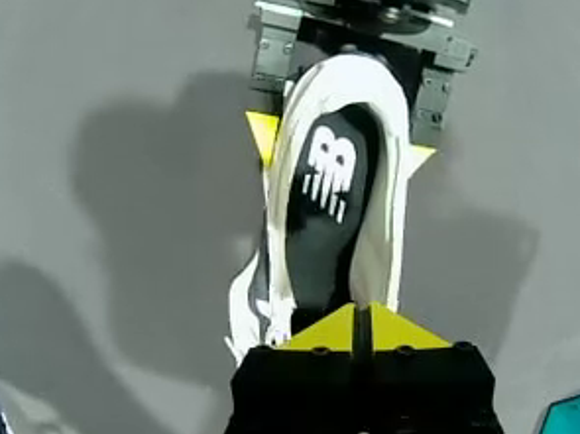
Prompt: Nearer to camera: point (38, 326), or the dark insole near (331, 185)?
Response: the dark insole near (331, 185)

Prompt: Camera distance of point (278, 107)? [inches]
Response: 9.4 in

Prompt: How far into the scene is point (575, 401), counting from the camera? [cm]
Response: 35.5 cm

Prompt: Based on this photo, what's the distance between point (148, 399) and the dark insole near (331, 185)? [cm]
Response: 26.6 cm

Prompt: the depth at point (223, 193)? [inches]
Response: 12.0 in

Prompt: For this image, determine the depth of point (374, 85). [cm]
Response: 19.2 cm

